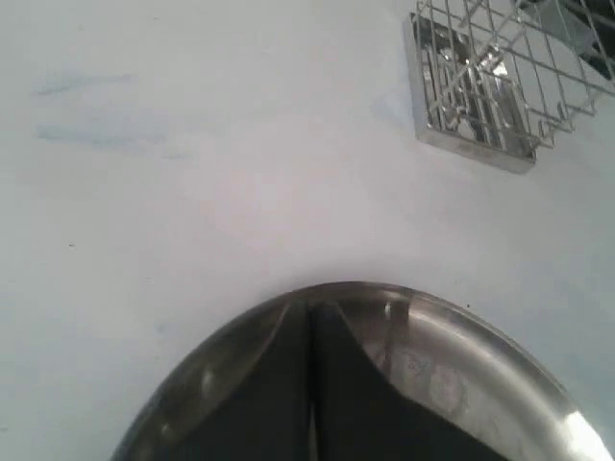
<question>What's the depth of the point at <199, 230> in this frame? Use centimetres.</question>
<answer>24.0 cm</answer>
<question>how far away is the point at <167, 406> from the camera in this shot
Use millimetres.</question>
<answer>184 mm</answer>
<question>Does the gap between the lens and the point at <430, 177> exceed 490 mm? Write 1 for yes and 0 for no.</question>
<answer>0</answer>
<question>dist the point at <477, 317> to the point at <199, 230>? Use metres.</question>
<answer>0.153 m</answer>
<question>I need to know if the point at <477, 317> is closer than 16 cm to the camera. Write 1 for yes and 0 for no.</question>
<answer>0</answer>
